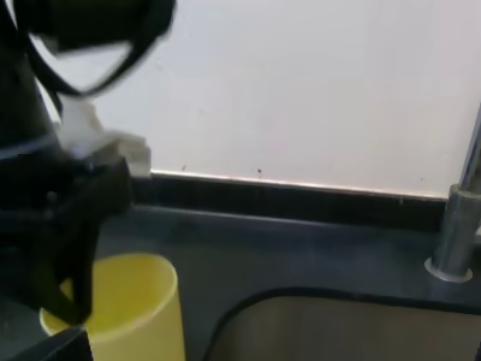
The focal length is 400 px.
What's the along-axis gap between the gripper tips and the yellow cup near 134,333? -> 79mm
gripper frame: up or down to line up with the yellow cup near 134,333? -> down
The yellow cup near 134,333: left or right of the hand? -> left
